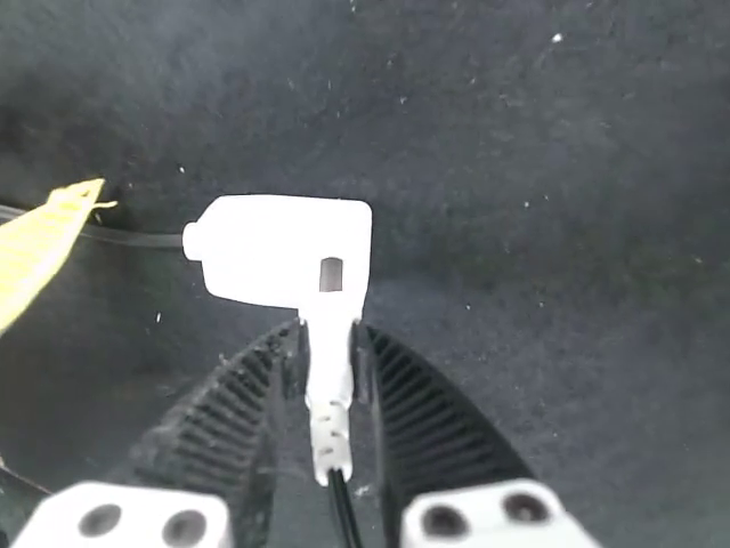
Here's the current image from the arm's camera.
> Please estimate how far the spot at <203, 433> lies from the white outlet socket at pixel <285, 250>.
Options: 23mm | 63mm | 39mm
63mm
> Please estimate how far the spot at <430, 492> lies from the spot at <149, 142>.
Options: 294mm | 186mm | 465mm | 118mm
118mm
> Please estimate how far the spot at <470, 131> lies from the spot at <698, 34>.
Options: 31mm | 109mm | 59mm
59mm
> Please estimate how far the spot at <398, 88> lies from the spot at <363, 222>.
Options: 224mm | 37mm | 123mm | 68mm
37mm
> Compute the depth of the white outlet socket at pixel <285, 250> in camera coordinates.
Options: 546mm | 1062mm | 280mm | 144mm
144mm
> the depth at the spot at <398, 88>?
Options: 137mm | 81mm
137mm
